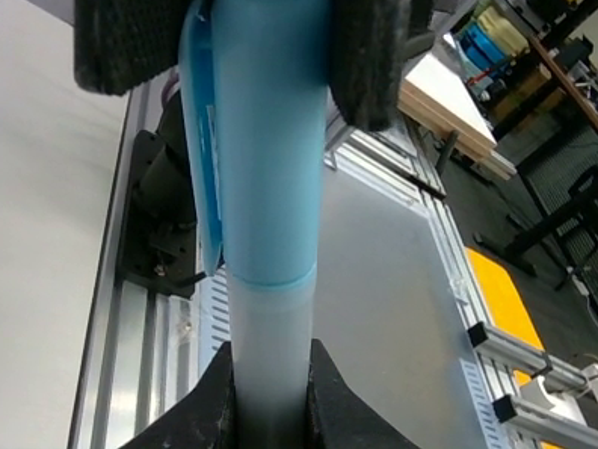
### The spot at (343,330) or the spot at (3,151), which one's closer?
Going with the spot at (3,151).

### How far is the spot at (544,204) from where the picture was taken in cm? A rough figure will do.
Somewhere near 442 centimeters.

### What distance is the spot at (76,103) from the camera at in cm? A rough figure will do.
It's 59 centimeters away.

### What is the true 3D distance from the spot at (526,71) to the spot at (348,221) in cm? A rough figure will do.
Around 401 centimeters.

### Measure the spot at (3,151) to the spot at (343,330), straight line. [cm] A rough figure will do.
Roughly 37 centimeters in a straight line.

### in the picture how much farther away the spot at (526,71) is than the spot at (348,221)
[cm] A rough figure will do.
355 centimeters, approximately.

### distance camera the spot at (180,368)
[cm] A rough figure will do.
It's about 46 centimeters away.

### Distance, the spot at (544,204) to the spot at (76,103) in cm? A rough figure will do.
About 432 centimeters.

